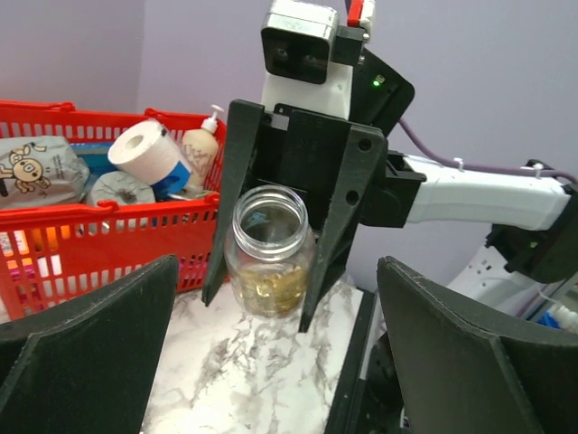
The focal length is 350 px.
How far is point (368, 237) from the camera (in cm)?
84.2
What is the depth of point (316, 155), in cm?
23.4
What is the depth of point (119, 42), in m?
0.764
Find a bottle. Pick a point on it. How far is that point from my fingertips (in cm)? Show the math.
Where the fingertips would meet: at (276, 266), depth ≈ 14.9 cm
Bottle: at (269, 241), depth ≈ 17.8 cm
Forward = object depth − fingertip depth = 17.8 − 14.9 = 2.9 cm
Right of the fingertips ≈ -0.5 cm
Down from the fingertips ≈ -0.8 cm
Distance = √(forward² + right² + down²) = √(2.9² + (-0.5)² + (-0.8)²) = 3.0 cm
